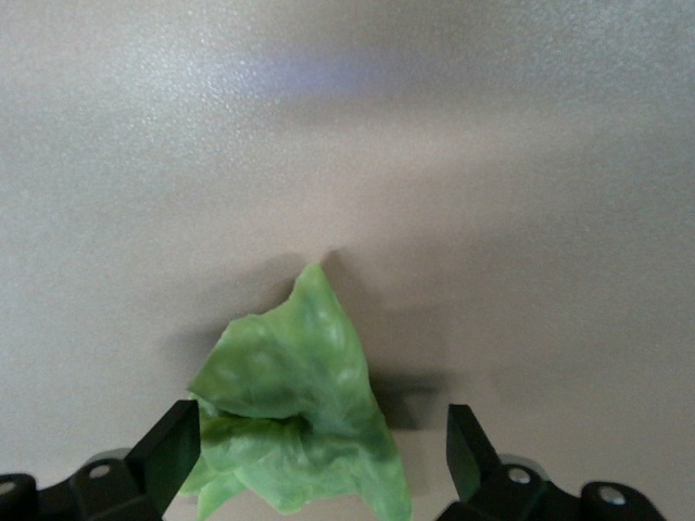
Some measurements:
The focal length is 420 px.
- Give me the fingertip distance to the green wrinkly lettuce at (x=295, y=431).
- The Euclidean distance from the gripper fingertips to the green wrinkly lettuce at (x=295, y=431) is 2 centimeters.
